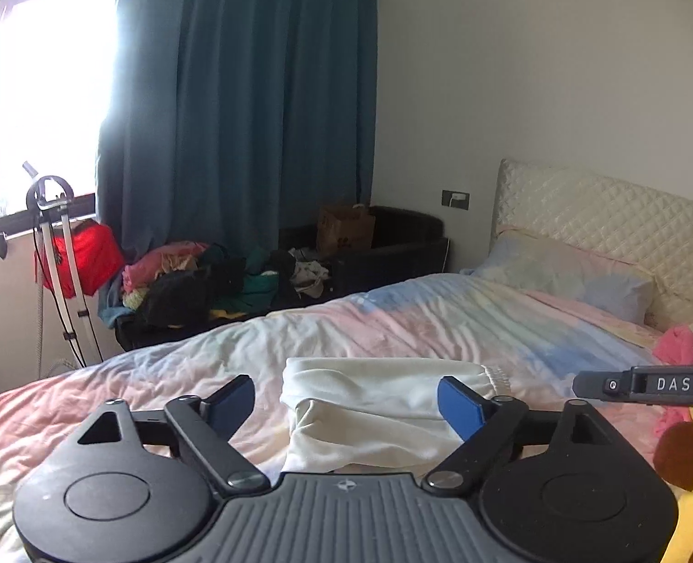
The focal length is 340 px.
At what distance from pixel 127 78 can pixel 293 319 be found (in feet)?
4.54

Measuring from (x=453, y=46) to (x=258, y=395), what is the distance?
5.892 ft

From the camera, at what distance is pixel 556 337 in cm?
74.1

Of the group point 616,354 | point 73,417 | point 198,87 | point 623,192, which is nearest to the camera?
point 73,417

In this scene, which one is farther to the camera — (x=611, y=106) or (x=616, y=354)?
(x=611, y=106)

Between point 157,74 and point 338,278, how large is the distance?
129.5 centimetres

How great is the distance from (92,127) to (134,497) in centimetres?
184.4

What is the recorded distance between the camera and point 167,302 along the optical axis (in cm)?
105.5

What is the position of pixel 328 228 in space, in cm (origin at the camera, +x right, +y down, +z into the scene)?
(-9.7, -28.1, 179.9)

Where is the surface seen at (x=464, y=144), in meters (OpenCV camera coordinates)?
(0.582, -0.684, 1.523)

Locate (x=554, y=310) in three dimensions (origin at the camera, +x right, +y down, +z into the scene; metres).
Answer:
(0.614, 0.078, 0.870)

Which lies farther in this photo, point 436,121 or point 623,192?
point 436,121

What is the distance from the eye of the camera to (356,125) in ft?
6.34

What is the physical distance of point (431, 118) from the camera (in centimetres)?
164.6

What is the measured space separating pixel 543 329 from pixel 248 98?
1.61 meters

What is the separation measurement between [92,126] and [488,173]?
193.9cm

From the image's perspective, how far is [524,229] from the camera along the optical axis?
1.25 metres

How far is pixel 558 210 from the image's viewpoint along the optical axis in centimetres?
112.6

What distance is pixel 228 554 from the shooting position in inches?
1.53

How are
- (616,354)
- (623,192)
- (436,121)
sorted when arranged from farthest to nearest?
(436,121) → (623,192) → (616,354)

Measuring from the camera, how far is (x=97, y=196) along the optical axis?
1194 millimetres

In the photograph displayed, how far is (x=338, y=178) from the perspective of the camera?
1979mm

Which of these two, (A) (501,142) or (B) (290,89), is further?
(B) (290,89)
